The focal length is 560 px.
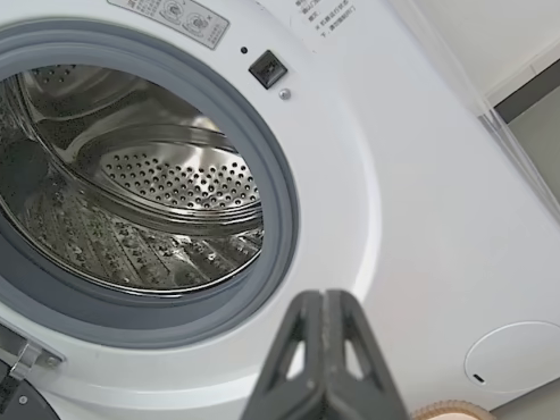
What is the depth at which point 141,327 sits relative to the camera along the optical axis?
2.039 feet

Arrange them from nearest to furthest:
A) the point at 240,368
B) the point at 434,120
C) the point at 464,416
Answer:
1. the point at 434,120
2. the point at 464,416
3. the point at 240,368

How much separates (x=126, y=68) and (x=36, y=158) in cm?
44.4

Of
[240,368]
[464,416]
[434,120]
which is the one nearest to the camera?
[434,120]

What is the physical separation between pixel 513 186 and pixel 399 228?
101mm

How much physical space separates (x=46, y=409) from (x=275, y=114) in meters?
0.406

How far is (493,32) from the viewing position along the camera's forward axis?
38.32 inches

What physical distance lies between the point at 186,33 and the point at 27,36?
0.116 m

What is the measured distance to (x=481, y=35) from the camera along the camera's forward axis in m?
0.979

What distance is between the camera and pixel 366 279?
0.528 meters

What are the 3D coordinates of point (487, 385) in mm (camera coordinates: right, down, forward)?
(229, 194, 597)

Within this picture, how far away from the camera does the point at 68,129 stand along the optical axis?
901 millimetres

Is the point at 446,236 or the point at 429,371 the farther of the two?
the point at 429,371

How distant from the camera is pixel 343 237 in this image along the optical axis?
1.710ft

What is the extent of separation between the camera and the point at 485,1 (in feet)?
3.118

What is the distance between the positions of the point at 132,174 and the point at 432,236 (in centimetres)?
57.7

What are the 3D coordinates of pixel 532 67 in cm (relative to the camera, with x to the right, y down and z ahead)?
(43.8, -24.8, 99.6)

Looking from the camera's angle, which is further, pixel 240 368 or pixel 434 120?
pixel 240 368

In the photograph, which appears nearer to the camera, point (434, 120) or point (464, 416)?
point (434, 120)

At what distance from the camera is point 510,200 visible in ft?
1.545

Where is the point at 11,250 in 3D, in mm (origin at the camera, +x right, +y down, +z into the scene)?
(-280, 43, 603)

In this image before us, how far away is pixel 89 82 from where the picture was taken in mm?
846

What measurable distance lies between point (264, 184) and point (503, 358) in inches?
12.49
